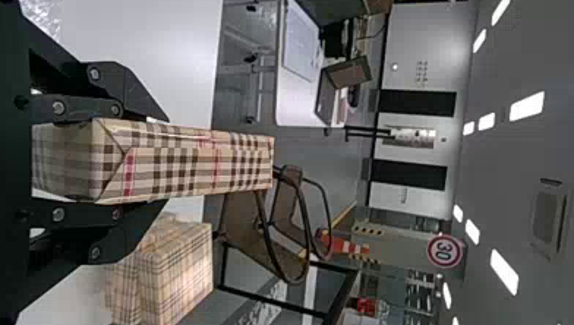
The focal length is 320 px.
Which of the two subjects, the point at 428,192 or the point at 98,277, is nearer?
the point at 98,277

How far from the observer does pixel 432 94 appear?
29.012 feet

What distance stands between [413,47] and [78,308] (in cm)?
998.5

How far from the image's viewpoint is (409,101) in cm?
912.8

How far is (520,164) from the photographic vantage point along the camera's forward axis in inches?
170.30

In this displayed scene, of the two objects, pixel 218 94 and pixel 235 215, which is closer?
pixel 235 215

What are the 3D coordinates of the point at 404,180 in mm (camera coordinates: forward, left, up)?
(9295, -3489, -539)

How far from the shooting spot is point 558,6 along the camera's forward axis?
12.289 ft

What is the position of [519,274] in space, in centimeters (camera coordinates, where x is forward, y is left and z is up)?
(395.7, -297.2, -143.6)

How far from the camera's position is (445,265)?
4262 mm

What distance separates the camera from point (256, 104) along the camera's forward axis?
2.347 m

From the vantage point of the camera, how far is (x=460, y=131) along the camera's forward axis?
862.9cm

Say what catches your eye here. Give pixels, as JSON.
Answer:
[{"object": "plaid box", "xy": [210, 164]}]

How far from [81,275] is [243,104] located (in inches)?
79.68

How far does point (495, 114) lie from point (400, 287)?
5.172 meters

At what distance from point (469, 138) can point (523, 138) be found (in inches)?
141.30

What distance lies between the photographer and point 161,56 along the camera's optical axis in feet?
1.467

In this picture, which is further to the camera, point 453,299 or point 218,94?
point 453,299
